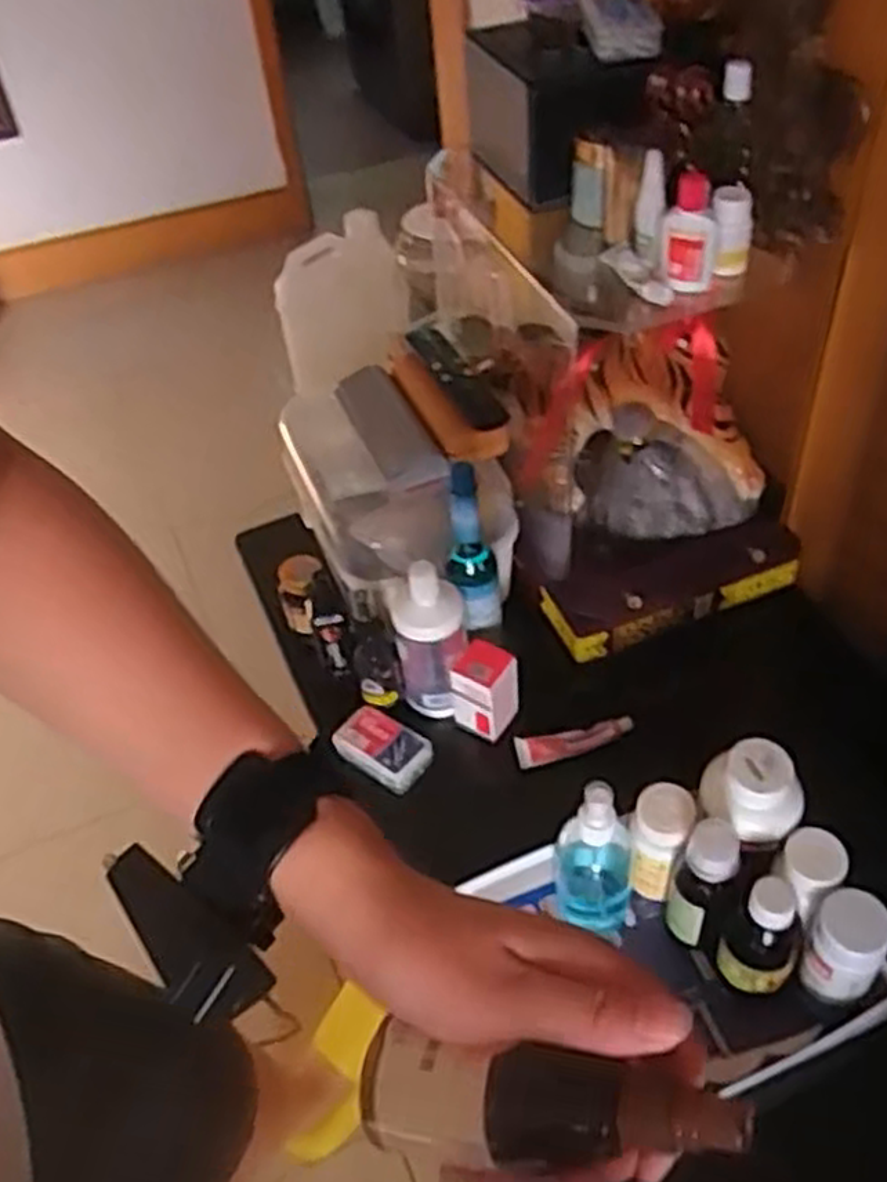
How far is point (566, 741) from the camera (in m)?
0.855
